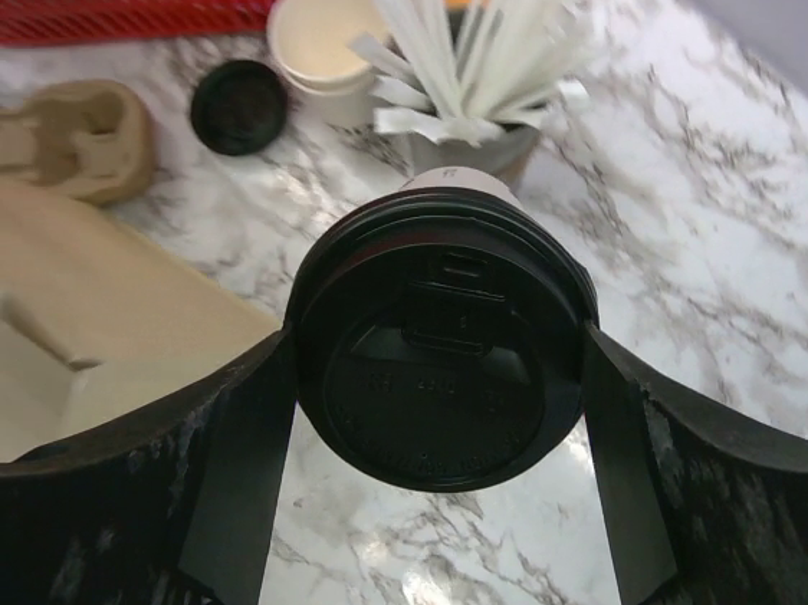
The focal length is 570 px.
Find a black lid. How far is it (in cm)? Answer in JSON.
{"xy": [237, 112], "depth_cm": 52.6}
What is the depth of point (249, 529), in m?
0.109
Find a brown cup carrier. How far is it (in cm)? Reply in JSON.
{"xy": [78, 141], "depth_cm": 50.7}
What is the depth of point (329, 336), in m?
0.145
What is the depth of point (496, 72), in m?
0.396
